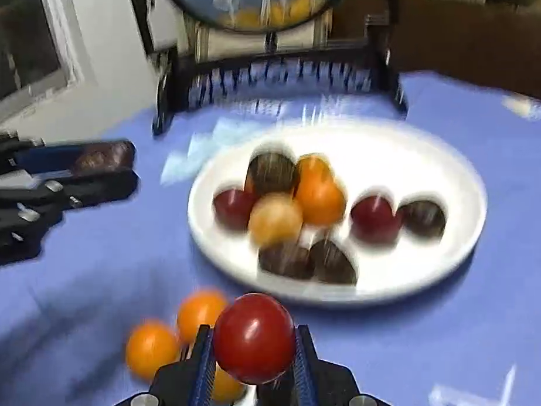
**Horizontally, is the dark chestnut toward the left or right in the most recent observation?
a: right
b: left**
a: right

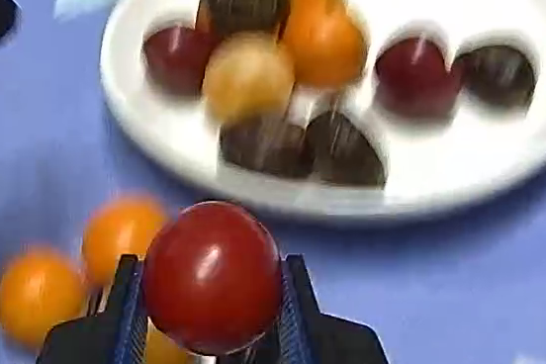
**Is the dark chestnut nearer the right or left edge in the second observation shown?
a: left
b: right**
b: right

